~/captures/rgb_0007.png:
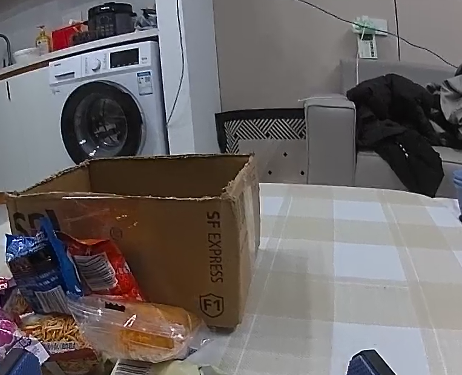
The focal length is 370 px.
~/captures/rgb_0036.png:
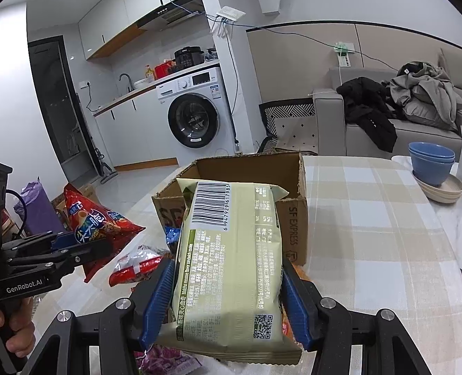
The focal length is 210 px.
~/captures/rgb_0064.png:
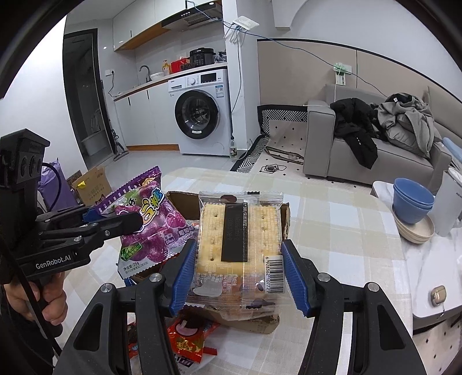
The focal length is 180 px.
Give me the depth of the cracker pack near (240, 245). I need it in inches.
Around 4.8 inches.

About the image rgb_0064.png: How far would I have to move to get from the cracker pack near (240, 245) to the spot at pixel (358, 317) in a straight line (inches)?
It's about 3.5 inches.

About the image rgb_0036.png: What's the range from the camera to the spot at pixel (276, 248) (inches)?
Estimated at 4.3 inches.

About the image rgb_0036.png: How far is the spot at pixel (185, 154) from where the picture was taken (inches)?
About 90.6 inches.

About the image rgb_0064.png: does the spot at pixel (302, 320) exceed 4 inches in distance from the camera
yes

